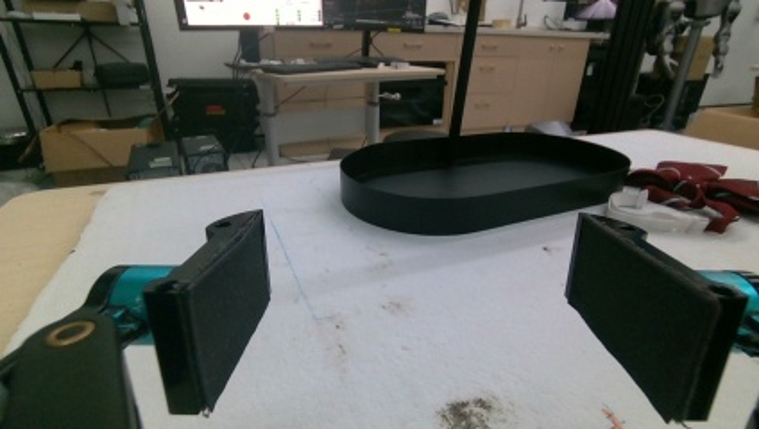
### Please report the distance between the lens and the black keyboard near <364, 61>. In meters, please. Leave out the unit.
1.759

